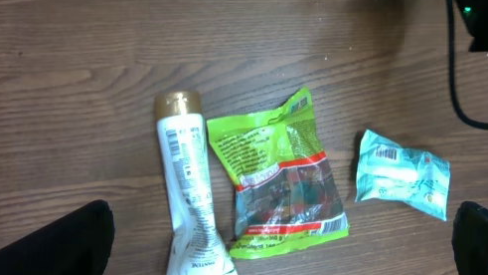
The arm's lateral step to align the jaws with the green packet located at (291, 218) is 0.014 m right.
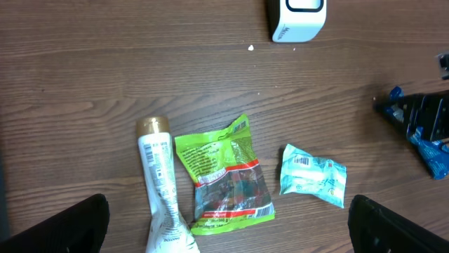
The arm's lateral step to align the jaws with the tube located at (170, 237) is 0.072 m left.
